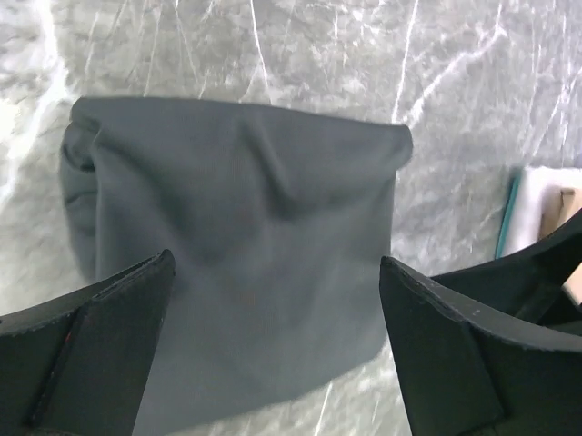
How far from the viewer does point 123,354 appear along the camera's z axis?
10.5cm

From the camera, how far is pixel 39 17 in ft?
0.53

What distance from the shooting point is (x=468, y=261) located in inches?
15.87

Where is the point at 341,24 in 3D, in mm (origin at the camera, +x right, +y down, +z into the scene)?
(37, -139, 249)

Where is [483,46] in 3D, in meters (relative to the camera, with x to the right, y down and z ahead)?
(0.188, -0.169, 0.341)

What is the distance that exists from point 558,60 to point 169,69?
1.532 ft

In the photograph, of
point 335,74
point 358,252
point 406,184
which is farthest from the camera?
point 406,184

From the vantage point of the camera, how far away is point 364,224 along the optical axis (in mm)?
277

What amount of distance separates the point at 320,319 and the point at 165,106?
0.17 metres

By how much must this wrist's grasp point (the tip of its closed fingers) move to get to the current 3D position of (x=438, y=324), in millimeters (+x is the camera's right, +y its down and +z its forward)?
(44, 9, -60)

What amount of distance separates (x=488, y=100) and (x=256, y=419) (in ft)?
1.23

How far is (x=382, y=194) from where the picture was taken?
28.9 cm

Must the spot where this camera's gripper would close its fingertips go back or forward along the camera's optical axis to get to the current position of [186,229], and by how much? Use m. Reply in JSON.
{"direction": "forward", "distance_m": 0.050}

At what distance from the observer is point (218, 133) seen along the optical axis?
200mm

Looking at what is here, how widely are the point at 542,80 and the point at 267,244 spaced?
1.329ft

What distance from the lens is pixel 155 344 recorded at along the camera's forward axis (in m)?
0.13

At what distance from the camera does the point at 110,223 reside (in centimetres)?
17.7

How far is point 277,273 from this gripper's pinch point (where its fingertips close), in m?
0.09

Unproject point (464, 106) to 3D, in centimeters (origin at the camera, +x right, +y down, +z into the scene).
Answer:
(17.0, -11.1, 34.3)

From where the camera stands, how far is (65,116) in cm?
17.4

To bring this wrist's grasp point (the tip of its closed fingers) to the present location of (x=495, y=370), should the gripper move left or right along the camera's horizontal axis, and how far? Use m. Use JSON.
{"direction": "right", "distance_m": 0.044}

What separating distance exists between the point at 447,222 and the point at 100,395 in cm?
35.0

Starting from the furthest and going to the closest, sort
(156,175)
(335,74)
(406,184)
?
(406,184) → (335,74) → (156,175)

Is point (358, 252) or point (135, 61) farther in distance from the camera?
point (358, 252)

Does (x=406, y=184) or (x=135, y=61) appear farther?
(x=406, y=184)

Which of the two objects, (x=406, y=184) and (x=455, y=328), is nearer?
(x=455, y=328)

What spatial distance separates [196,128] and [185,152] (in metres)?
0.01
